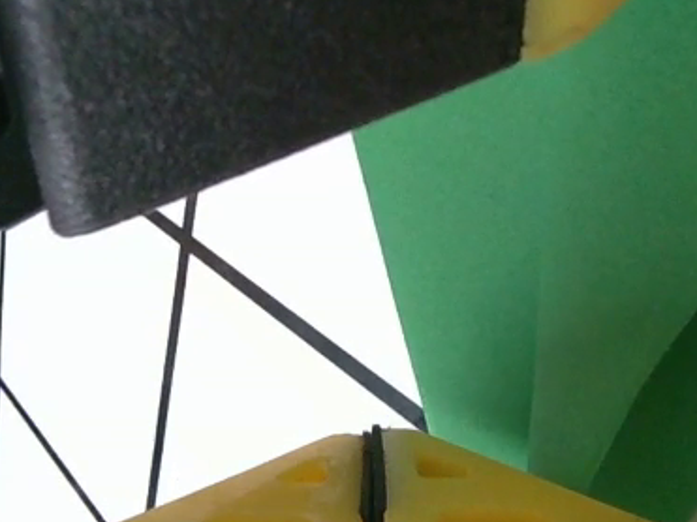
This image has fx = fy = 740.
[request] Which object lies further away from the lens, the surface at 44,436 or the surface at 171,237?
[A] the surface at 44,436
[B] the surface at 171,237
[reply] [A]
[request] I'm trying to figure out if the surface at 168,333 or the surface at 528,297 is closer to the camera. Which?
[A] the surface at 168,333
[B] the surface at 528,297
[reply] [B]
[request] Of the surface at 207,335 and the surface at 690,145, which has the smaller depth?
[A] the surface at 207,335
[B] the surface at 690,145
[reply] [B]
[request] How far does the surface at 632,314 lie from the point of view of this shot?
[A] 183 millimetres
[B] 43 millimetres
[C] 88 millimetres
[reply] [C]
